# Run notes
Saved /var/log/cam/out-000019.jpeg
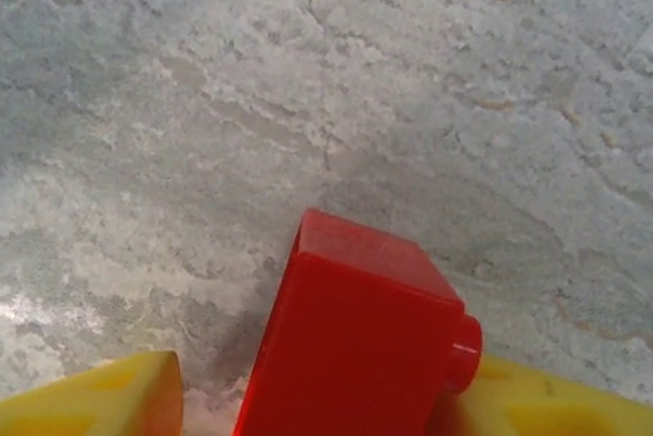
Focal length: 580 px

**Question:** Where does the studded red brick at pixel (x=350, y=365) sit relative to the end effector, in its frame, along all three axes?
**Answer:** 0.6 cm to the right, 1.7 cm up and 1.5 cm back.

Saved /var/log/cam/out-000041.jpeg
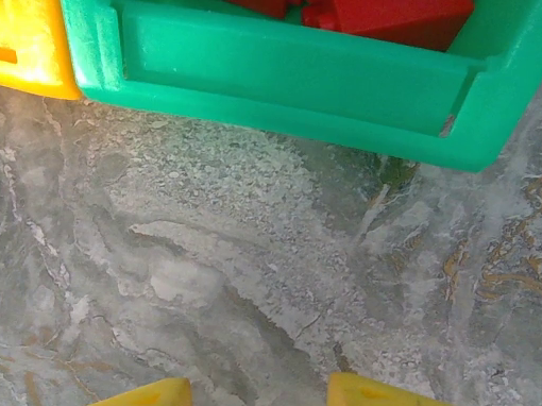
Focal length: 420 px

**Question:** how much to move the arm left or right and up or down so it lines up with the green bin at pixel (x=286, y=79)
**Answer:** You'd go 0.7 cm to the right and 6.3 cm up.

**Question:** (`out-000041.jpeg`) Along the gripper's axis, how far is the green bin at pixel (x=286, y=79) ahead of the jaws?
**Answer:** Approx. 4.9 cm.

